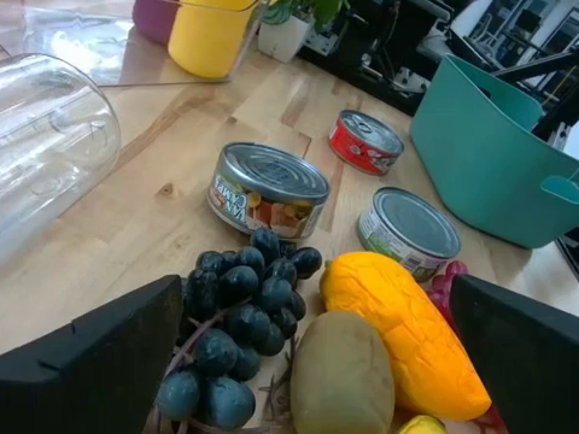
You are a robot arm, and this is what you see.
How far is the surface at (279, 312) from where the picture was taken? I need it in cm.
20.0 centimeters.
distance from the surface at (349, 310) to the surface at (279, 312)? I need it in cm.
5.0 centimeters.
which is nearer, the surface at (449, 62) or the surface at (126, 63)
The surface at (126, 63).
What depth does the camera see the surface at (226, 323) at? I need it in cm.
18.0 centimeters.
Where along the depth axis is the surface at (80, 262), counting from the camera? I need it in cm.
20.5 centimeters.
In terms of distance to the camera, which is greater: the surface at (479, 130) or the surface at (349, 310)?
The surface at (479, 130).
